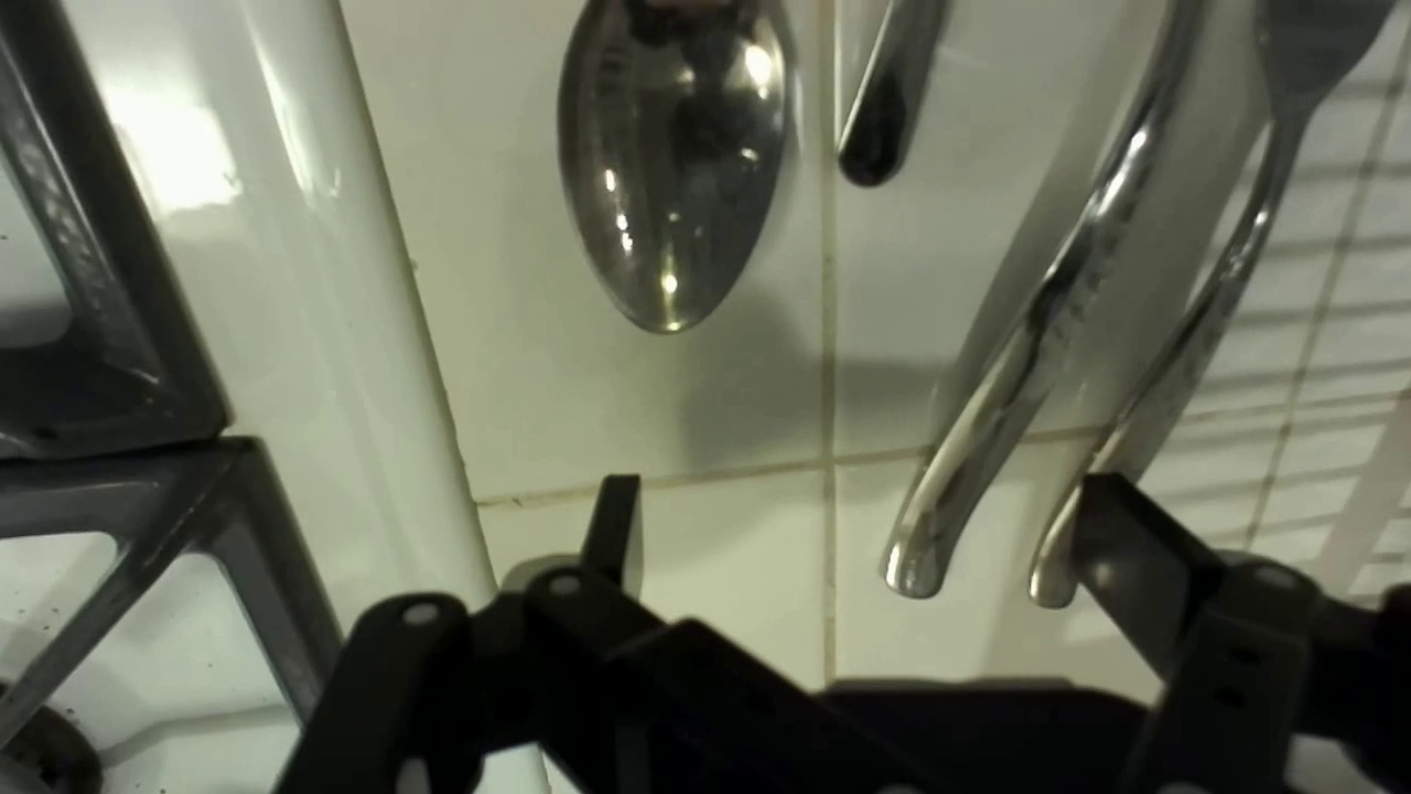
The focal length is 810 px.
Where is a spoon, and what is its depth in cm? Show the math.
Location: (674, 86)
Endpoints: (560, 166), (779, 166)
Span in the image = 779 - 560 = 219 px
Physical span ≈ 3.6 cm
Distance = focal length * physical span / span in the image = 810 * 3.6 / 219 = 13.3 cm
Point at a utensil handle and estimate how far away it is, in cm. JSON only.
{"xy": [977, 444], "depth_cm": 18.0}
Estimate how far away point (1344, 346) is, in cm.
18.2
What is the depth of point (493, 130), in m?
0.141
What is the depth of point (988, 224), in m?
0.158
